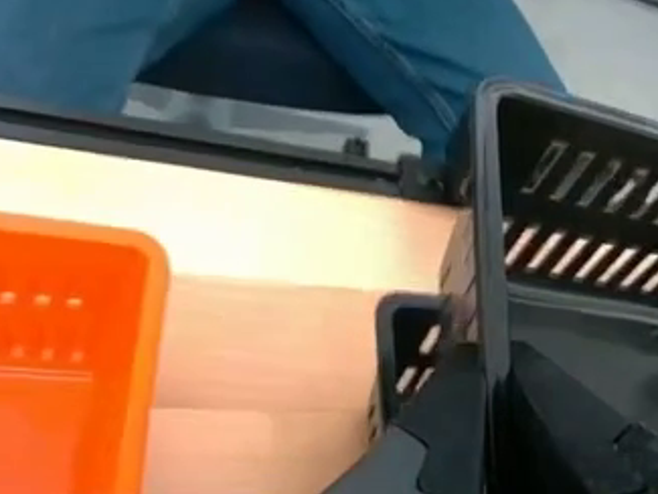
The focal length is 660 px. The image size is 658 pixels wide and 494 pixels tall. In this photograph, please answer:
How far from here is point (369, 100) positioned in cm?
76.0

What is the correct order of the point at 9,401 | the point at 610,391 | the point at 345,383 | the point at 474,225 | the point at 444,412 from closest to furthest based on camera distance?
the point at 444,412, the point at 474,225, the point at 610,391, the point at 9,401, the point at 345,383

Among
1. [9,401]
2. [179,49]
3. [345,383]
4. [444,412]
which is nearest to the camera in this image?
[444,412]

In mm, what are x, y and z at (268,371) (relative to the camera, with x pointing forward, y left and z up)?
(218, 19, -41)

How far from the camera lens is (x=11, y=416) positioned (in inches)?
7.36

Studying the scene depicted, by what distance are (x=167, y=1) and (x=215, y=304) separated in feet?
1.558

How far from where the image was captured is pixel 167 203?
0.241 meters

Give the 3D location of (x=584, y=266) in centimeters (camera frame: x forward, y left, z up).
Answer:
(16.7, -6.8, -0.5)

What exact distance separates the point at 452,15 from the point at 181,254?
501mm

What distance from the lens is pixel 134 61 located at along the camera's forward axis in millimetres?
602

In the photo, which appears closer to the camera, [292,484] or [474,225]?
[474,225]

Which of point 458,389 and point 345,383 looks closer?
point 458,389

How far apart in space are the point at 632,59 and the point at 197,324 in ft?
6.500

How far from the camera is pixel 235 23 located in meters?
0.719

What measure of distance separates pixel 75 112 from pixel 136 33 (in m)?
0.380

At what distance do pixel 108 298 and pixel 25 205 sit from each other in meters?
0.082

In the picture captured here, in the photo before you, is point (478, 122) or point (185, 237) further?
point (185, 237)

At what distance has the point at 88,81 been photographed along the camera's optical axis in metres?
0.552

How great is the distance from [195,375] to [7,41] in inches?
15.41

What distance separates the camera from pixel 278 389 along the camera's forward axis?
21.6cm

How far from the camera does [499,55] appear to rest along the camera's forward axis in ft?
2.069

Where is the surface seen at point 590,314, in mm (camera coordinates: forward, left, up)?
(174, -73, -19)

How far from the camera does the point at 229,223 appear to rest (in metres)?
0.244
